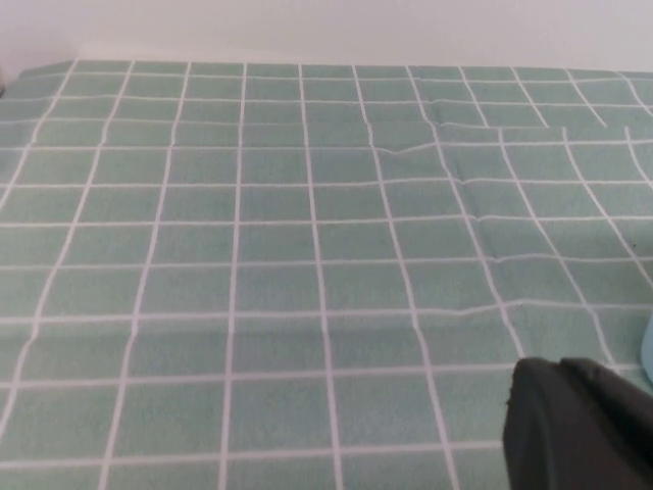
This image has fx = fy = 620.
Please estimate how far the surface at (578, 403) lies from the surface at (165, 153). 16.5 inches
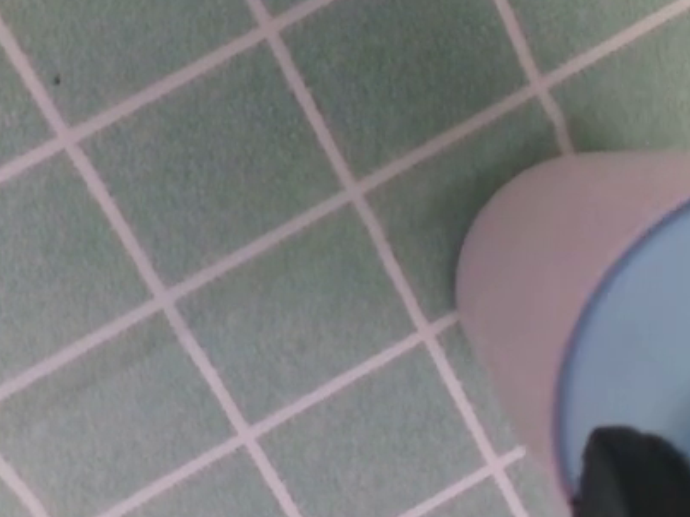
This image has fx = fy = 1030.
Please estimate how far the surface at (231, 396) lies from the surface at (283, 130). 2.5 inches
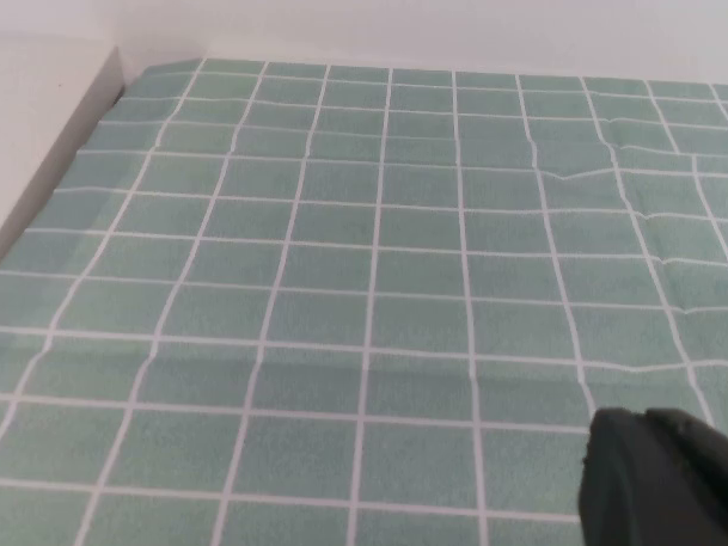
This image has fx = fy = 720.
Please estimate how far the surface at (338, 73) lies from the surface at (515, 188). 8.4 inches
